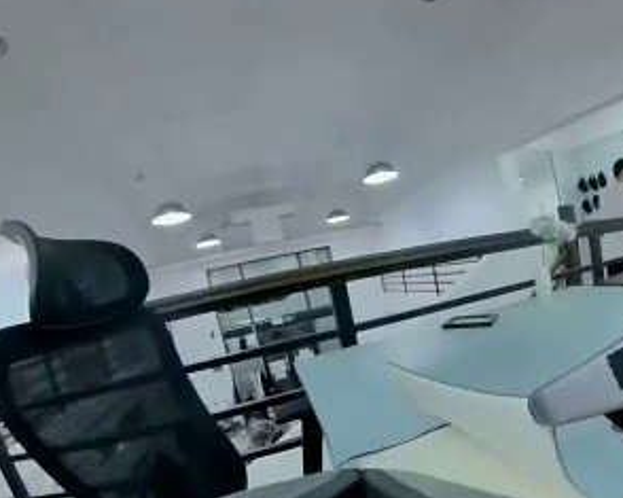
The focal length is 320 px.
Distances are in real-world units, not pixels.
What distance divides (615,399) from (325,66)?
4175 mm

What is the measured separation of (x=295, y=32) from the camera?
10.299ft

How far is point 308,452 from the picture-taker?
0.735m

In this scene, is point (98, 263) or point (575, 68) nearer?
point (98, 263)

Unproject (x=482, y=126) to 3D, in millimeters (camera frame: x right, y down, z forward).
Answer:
(2186, -1717, 3879)

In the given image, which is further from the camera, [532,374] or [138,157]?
[138,157]

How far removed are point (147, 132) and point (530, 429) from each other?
4652 mm

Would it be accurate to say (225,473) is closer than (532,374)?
No

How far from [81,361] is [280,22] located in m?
3.513

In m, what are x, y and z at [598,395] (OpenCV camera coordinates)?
(0.140, 0.067, 0.108)

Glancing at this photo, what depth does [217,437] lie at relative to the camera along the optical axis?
62.7cm

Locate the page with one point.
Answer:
(420, 397)

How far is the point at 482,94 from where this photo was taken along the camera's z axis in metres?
3.621

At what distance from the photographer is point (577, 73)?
242.9cm

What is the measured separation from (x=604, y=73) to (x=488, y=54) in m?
1.401

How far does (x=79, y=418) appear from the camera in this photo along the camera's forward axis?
32.7cm

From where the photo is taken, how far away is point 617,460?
0.184m

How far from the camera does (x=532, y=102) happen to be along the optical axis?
3030mm
